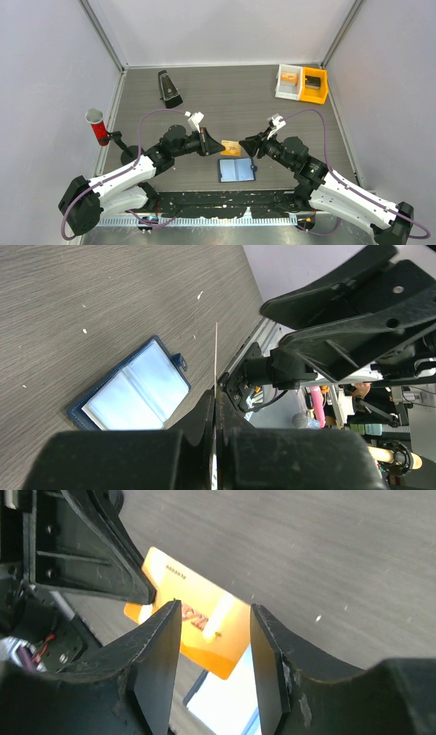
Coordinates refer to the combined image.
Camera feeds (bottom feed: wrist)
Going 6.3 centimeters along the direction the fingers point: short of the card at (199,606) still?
No

